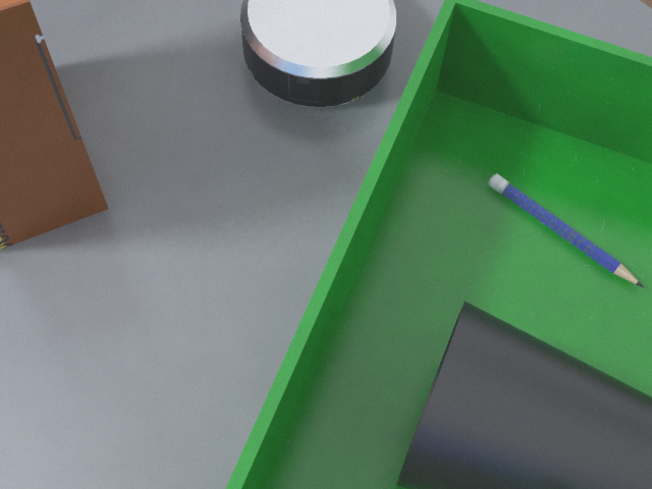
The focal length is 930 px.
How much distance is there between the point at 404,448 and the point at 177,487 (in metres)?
0.105

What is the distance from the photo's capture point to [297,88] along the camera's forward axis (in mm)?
496

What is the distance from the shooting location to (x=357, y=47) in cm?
49.1

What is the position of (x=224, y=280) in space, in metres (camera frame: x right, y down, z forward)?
(-0.051, 0.018, 0.467)

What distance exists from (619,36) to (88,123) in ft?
1.015

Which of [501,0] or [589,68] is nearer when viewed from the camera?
[589,68]

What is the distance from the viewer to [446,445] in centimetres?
35.8

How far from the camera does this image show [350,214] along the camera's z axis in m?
0.400

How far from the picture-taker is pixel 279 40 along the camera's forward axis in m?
0.491

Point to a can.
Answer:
(318,48)

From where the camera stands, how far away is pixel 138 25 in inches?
21.15

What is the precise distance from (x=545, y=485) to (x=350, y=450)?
0.331 feet

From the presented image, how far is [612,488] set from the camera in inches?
13.94

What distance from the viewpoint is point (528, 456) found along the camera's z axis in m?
0.355

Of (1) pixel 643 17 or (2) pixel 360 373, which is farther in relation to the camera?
(1) pixel 643 17

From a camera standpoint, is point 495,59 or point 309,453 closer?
point 309,453

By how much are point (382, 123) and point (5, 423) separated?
0.247 m

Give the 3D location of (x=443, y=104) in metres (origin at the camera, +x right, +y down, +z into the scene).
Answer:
(0.065, -0.078, 0.515)

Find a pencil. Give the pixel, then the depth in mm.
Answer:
(561, 228), 474 mm
